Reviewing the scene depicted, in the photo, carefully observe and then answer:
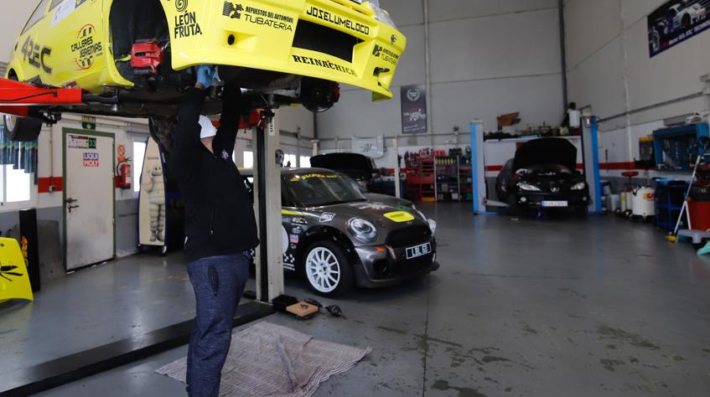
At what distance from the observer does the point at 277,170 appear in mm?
3591

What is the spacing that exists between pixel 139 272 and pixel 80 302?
117 cm

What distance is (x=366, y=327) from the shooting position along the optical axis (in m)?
3.22

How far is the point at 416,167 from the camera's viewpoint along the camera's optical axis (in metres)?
14.6

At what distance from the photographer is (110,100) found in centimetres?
216

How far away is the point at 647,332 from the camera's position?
10.8 ft

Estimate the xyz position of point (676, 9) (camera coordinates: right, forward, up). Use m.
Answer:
(5.47, 8.28, 3.32)

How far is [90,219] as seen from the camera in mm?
5214

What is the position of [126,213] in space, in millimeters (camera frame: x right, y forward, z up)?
(-3431, 5884, -235)

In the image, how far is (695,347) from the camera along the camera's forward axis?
3.04 m

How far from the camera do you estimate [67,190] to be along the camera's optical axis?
492cm

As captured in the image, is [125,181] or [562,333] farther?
[125,181]

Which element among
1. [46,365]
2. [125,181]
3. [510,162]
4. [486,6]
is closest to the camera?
[46,365]

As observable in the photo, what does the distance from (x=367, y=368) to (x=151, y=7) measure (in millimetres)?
2356

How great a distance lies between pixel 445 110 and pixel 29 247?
12969 millimetres

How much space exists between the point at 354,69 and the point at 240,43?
0.63 m

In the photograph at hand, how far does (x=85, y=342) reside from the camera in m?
2.78

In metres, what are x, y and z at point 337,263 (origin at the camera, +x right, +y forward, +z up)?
(-0.19, 3.90, -0.59)

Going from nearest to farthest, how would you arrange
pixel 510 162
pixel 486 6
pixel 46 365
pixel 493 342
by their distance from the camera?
pixel 46 365 → pixel 493 342 → pixel 510 162 → pixel 486 6

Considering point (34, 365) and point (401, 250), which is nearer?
point (34, 365)

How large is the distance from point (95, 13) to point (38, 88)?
49 centimetres

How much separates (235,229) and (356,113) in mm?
14029

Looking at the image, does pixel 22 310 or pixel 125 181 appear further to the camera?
pixel 125 181
